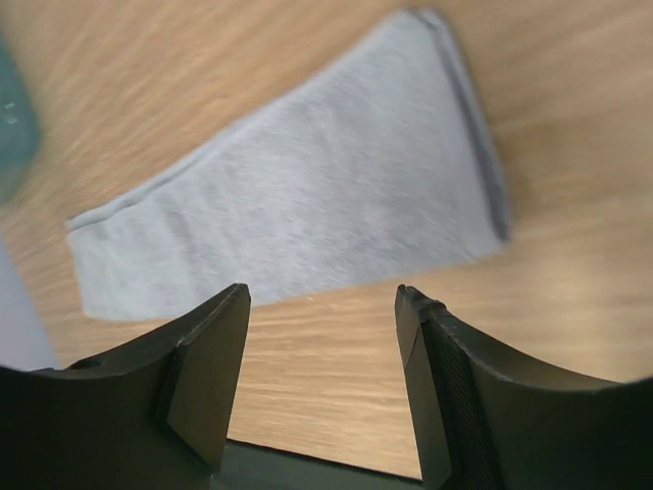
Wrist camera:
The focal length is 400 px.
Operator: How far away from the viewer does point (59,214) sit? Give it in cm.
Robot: The range from the camera to point (59,214) is 50.1 cm.
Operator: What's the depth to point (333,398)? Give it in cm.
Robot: The range from the camera to point (333,398) is 31.1 cm.
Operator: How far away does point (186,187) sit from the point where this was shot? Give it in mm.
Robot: The range from the camera to point (186,187) is 334 mm.
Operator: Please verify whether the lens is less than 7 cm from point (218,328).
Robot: No
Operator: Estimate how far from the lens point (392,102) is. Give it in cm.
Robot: Relative to the camera, point (392,102) sits at a depth of 21.0 cm.
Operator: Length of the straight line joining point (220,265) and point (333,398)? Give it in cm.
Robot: Straight-line distance, point (220,265) to point (333,398): 14.2 cm.
